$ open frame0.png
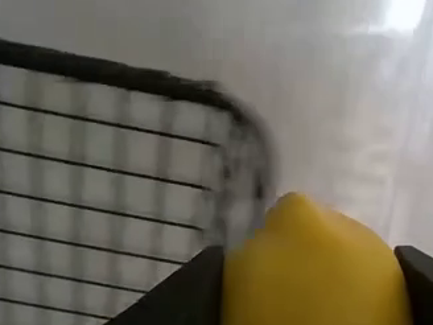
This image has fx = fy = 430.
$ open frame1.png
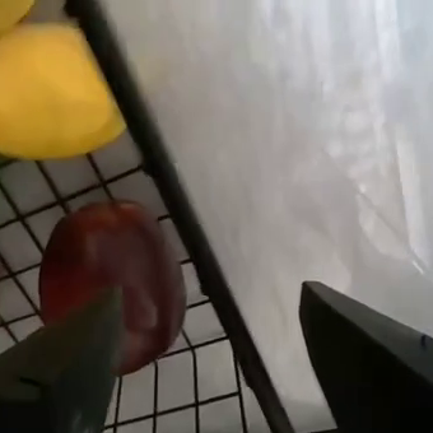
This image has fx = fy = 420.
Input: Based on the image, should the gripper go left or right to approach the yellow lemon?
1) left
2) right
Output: 1
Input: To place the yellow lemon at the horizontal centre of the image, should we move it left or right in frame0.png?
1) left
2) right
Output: 1
